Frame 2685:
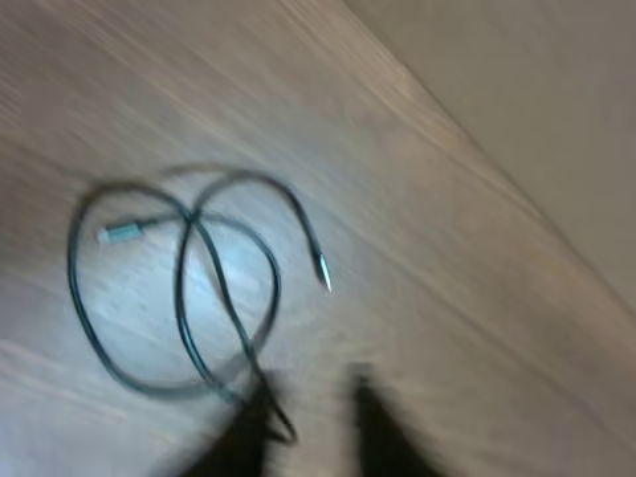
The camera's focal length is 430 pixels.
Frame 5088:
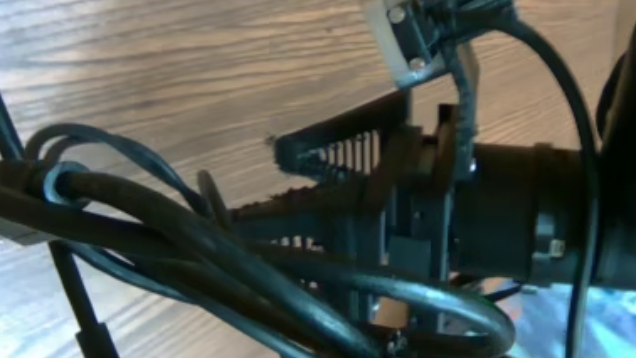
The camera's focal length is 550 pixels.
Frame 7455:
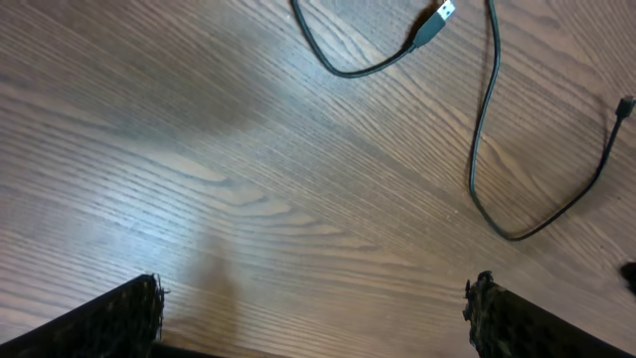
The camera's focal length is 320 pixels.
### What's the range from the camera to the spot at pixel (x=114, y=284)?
About 30.0 centimeters.

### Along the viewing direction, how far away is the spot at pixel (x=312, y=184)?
Depth: 30.9 centimeters.

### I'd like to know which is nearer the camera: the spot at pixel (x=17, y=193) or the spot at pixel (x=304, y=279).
The spot at pixel (x=17, y=193) is in front.

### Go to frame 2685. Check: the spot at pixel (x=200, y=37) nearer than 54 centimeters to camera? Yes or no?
yes

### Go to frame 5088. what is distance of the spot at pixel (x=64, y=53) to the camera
Around 32.7 centimeters.

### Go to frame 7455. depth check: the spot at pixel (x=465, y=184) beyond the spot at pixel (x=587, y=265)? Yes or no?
no

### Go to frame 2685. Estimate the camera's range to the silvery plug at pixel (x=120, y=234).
31.2 centimeters, roughly.

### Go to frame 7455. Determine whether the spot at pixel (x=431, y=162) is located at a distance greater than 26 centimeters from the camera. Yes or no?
yes

